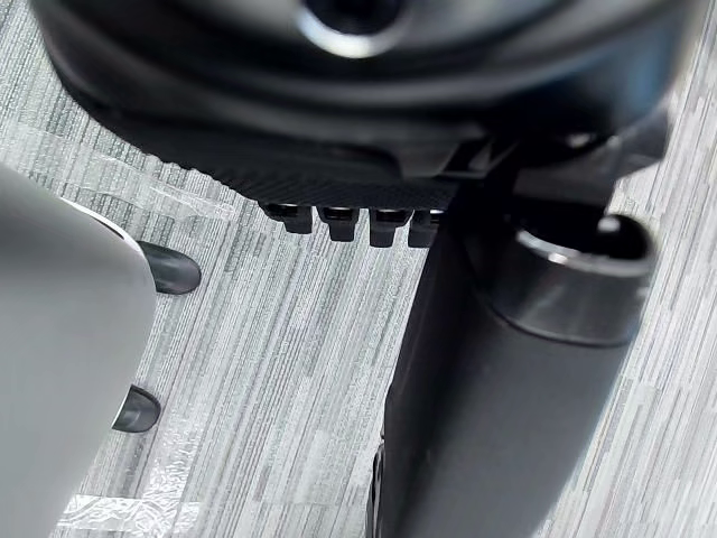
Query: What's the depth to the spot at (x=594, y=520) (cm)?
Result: Roughly 109.2 cm.
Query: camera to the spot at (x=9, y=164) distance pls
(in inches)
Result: About 17.1 in from the camera.
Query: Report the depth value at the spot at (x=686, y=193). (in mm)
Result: Depth: 1032 mm.
